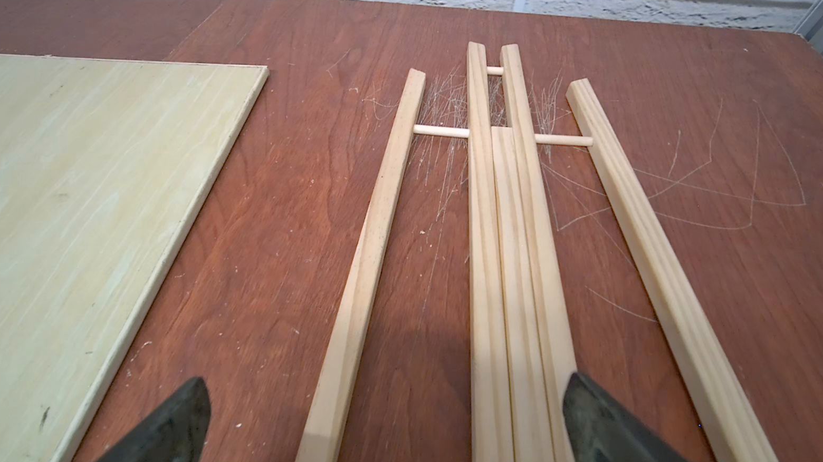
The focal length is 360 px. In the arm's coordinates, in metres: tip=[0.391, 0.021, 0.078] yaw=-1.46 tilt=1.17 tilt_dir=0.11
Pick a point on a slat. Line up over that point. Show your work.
Slat: at (748, 461)
Going straight down, the gripper lands at: (394, 440)
Error right in the picture ≈ 0.133 m
Error up in the picture ≈ -0.008 m
Picture right, in the arm's axes = (cos(yaw), sin(yaw)) = (cos(-1.46), sin(-1.46)) = (0.111, -0.994)
Picture up, in the arm's axes = (-sin(yaw), cos(yaw)) = (0.994, 0.111)
Move = error right × picture right + error up × picture up = 0.133 × (0.111, -0.994) + (-0.008) × (0.994, 0.111) = (0.007, -0.133) m
Target = tip + move = (0.391, 0.021) + (0.007, -0.133) = (0.398, -0.112) m
Distance to move = √(0.007² + (-0.133)²) = 0.133 m
Lined up to begin with (within 0.02 m)? 0.133 ≥ 0.02, so no
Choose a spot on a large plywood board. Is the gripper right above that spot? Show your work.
Large plywood board: at (63, 158)
Going straight down, the gripper lands at: (394, 440)
Error right in the picture ≈ -0.232 m
Error up in the picture ≈ 0.156 m
Picture right, in the arm's axes = (cos(yaw), sin(yaw)) = (cos(-1.46), sin(-1.46)) = (0.111, -0.994)
Picture up, in the arm's axes = (-sin(yaw), cos(yaw)) = (0.994, 0.111)
Move = error right × picture right + error up × picture up = -0.232 × (0.111, -0.994) + 0.156 × (0.994, 0.111) = (0.129, 0.248) m
Target = tip + move = (0.391, 0.021) + (0.129, 0.248) = (0.520, 0.269) m
Distance to move = √(0.129² + 0.248²) = 0.280 m
Lined up (within 0.02 m)? 0.280 ≥ 0.02, so no
